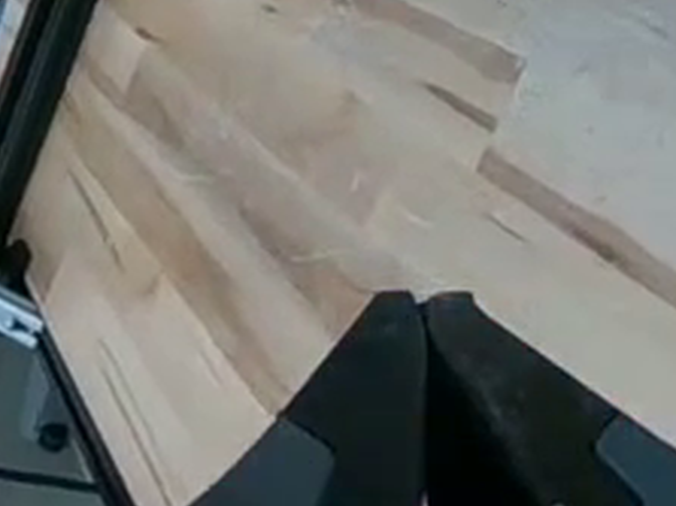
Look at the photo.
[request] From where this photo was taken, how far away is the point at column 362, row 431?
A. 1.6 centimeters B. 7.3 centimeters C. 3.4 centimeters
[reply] B.
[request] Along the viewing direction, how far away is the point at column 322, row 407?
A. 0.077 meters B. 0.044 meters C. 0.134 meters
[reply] A.
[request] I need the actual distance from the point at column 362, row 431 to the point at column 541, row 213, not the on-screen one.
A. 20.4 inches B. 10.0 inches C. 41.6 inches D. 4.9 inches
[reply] B.
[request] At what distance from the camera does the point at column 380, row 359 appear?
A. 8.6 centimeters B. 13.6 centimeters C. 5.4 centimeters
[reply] A.
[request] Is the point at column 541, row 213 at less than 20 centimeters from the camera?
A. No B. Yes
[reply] A.
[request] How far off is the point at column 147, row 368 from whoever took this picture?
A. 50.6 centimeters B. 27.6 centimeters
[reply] A.
